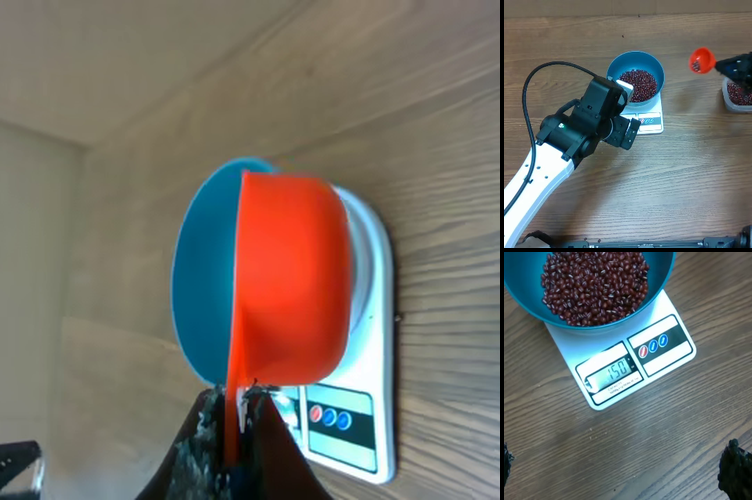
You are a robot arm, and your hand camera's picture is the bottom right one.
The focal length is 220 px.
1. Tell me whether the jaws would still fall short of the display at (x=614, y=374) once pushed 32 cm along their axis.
no
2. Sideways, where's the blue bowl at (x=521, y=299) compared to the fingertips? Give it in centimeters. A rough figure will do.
Looks like 9 cm left.
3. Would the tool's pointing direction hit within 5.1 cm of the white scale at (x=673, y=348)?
no
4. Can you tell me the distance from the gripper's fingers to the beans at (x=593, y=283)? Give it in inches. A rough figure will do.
It's 8 in.
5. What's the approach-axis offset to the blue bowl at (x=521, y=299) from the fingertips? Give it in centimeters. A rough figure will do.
Roughly 14 cm.
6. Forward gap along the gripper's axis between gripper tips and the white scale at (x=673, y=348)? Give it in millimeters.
Around 197 mm forward.
